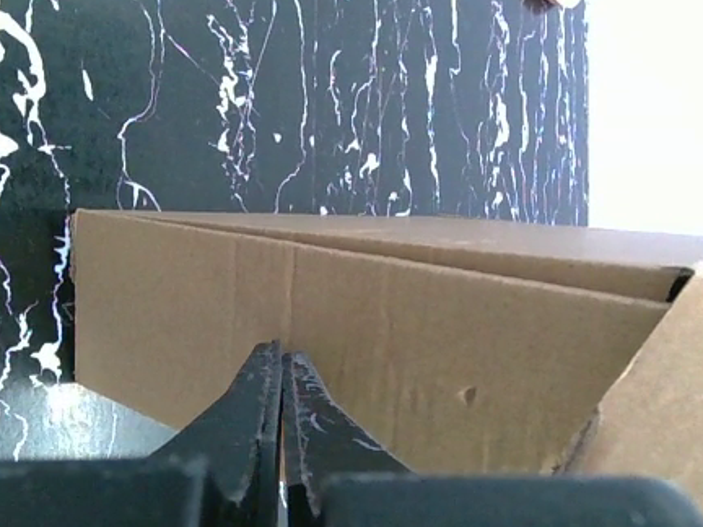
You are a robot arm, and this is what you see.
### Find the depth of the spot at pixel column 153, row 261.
around 17.8 centimeters

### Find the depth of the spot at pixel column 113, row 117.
around 22.4 centimeters

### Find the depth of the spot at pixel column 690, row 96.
around 74.5 centimeters

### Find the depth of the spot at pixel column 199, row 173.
around 25.8 centimeters

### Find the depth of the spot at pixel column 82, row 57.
around 21.3 centimeters

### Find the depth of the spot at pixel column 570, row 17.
around 68.9 centimeters

